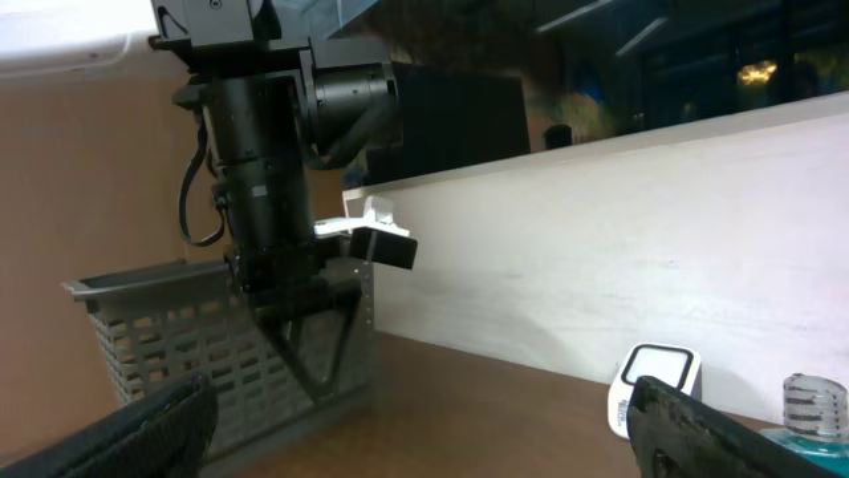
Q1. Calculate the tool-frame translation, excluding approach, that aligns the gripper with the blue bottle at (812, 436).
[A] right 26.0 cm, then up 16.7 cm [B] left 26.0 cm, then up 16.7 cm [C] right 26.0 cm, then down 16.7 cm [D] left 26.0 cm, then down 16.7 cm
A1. [C]

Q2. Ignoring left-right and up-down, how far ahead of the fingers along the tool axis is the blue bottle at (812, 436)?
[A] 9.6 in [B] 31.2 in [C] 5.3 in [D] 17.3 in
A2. [C]

